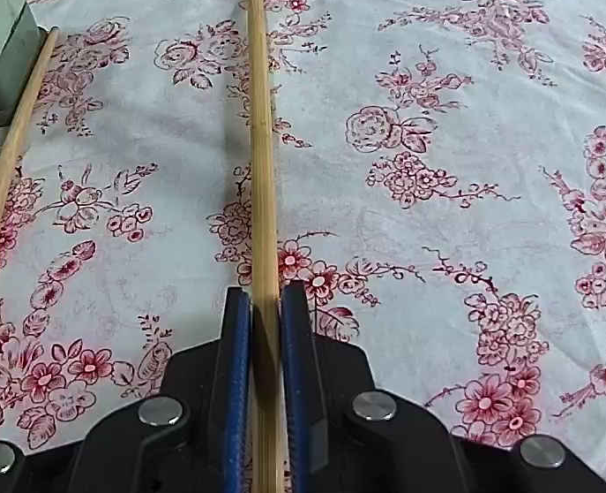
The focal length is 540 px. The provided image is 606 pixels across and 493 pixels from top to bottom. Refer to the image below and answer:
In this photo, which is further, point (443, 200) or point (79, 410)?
point (443, 200)

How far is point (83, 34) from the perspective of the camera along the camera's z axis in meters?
0.200

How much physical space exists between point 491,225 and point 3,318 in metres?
0.136

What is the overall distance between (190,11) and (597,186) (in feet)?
0.545

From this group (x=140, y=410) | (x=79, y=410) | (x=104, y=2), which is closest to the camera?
(x=140, y=410)

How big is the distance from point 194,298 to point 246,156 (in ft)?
0.158

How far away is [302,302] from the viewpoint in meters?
0.109

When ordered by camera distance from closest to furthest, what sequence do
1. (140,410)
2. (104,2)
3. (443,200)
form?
(140,410) < (443,200) < (104,2)

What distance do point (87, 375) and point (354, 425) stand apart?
77 mm

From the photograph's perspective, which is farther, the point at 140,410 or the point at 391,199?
the point at 391,199

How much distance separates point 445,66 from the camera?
0.180 meters

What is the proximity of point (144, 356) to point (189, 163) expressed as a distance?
6.1cm

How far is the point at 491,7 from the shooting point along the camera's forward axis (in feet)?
0.656

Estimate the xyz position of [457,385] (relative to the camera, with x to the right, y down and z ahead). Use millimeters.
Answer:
(36, 33, 121)

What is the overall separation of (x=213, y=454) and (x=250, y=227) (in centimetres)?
8.2

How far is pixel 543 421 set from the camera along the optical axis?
0.373 ft

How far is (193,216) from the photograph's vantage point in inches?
5.89

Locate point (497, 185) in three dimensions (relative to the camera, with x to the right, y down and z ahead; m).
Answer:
(0.057, -0.016, 0.151)

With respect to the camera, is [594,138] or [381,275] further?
[594,138]

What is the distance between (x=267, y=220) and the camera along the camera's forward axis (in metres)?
0.143

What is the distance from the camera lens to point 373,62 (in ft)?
0.598

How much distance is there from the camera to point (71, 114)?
0.174 meters

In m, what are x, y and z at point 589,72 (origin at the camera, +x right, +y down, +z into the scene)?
(0.109, -0.061, 0.178)
